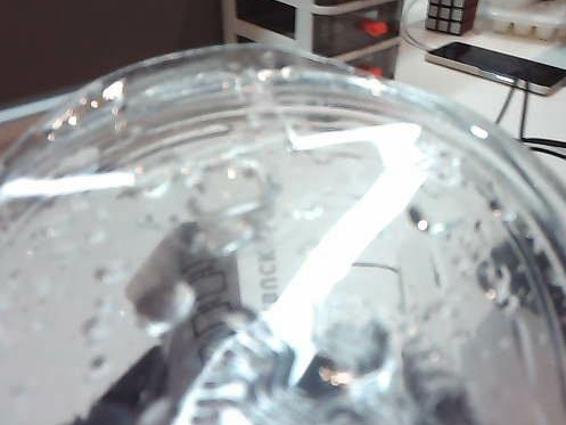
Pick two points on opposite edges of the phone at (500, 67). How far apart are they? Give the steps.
Real size ~ 16.2 cm
Edges: (435, 50), (564, 85)
Apparent size = sqrt((564 - 435)**2 + (85 - 50)**2) = 134 px
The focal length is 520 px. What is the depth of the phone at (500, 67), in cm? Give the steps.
Depth = focal length * real size / apparent size = 520 * 16.2 / 134 = 62.9 cm
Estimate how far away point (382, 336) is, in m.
0.196
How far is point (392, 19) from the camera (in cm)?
53.7
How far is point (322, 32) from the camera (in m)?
0.484
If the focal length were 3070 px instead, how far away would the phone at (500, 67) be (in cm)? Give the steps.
Depth = focal length * real size / apparent size = 3070 * 16.2 / 134 = 371.1 cm
